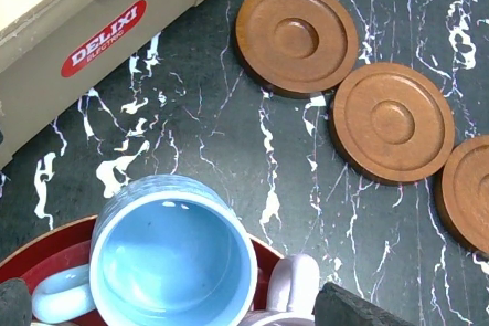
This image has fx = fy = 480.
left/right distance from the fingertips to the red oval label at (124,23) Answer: left by 3.5 cm
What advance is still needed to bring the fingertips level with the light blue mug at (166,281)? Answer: 10.1 cm
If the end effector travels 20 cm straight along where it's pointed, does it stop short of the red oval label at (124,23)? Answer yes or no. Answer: yes
